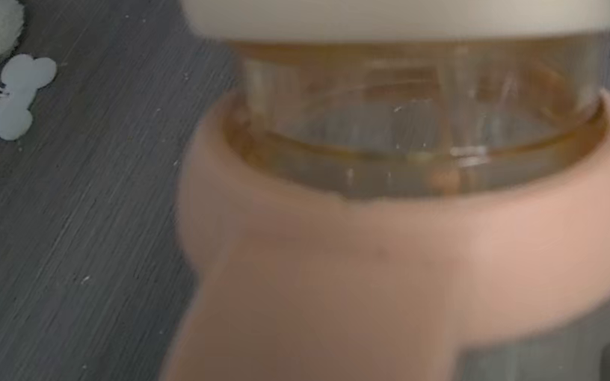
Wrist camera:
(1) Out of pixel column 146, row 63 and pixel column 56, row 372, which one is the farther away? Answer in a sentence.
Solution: My answer is pixel column 146, row 63.
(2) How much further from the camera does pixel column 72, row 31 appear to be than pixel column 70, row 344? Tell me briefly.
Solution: Around 8 cm, I think.
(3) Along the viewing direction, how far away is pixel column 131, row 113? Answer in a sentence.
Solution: That's 33 cm.
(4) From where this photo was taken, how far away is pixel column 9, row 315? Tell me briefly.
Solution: Roughly 31 cm from the viewpoint.
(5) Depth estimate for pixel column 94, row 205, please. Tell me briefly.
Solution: About 32 cm.
